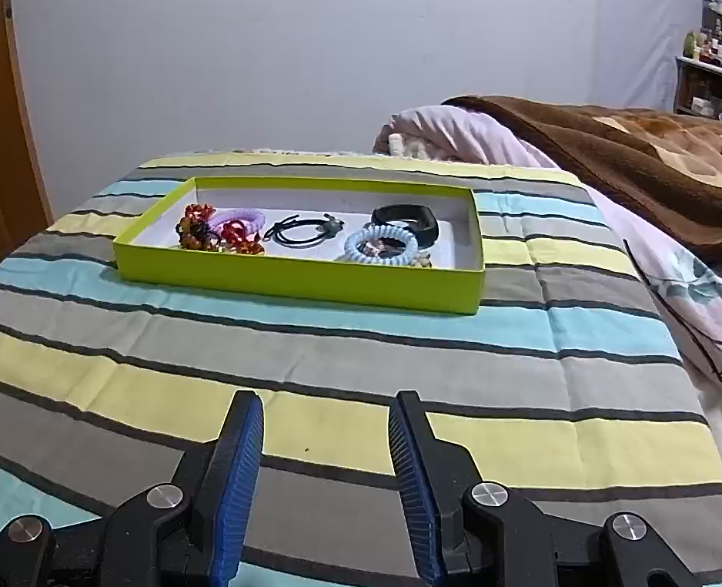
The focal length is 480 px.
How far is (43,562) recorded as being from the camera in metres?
0.055

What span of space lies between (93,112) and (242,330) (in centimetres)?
128.1

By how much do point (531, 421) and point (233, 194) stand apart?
1.156 ft

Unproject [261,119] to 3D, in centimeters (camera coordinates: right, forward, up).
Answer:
(-30.4, 138.2, 54.1)

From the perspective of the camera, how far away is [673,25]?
1.663 metres

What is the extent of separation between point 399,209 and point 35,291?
0.330 metres

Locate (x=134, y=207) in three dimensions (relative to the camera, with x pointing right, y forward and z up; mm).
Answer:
(-248, 473, 95)

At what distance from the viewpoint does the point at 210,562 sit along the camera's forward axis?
66 millimetres

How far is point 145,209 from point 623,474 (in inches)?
19.12

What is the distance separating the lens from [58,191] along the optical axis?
1274 mm

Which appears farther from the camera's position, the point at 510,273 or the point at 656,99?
the point at 656,99

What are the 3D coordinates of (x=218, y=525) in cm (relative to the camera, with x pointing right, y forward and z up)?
(-2.4, 7.2, -4.0)

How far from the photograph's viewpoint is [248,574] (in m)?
0.161

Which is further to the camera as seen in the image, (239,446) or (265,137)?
(265,137)

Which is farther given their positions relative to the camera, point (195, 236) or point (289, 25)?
point (289, 25)

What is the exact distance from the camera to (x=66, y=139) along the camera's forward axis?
120.1 centimetres

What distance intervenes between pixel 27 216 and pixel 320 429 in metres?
1.135

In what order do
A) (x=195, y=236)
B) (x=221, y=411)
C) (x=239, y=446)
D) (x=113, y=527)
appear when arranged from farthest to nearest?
1. (x=195, y=236)
2. (x=221, y=411)
3. (x=239, y=446)
4. (x=113, y=527)

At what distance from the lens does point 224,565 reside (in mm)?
69

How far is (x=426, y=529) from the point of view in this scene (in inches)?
3.02

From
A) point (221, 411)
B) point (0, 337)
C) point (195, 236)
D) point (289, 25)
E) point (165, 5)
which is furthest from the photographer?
point (289, 25)

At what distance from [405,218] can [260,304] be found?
0.566 ft

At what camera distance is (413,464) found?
0.300 ft
